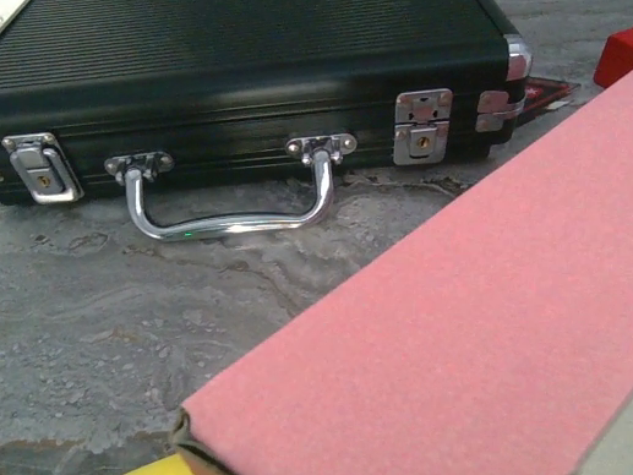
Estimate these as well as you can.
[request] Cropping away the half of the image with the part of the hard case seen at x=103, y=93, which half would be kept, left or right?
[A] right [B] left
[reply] A
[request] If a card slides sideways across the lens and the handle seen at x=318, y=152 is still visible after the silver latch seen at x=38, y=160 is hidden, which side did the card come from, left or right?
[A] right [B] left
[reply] B
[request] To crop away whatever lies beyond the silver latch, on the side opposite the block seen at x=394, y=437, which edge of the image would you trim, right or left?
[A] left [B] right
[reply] A
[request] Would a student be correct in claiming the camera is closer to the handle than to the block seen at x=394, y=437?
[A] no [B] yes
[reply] A
